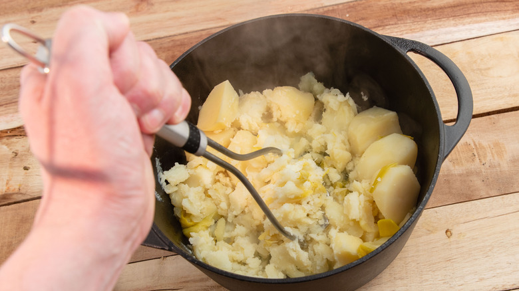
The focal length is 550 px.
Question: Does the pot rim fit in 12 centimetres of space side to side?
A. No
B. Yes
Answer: A

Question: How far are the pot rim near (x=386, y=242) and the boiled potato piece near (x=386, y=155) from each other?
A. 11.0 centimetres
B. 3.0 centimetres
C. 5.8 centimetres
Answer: A

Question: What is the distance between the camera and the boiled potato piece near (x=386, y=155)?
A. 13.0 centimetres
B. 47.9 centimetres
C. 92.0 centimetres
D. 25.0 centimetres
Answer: B

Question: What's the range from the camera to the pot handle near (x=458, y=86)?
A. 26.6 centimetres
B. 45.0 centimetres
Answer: B

